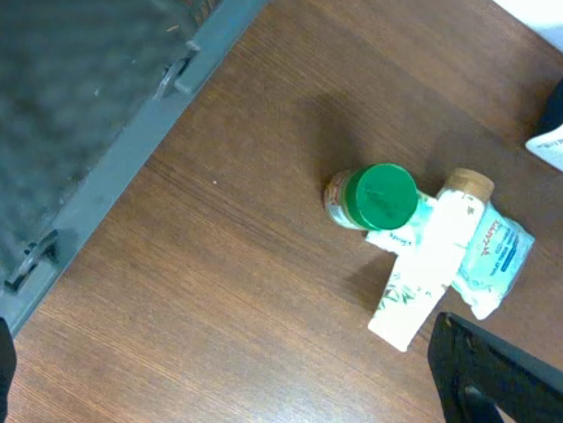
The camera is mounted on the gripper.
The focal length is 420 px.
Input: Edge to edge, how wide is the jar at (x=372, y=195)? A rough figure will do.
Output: 0.06 m
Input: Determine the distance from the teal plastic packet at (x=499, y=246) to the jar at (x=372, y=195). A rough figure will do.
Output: 0.19 m
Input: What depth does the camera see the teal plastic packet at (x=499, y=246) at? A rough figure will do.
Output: 0.48 m
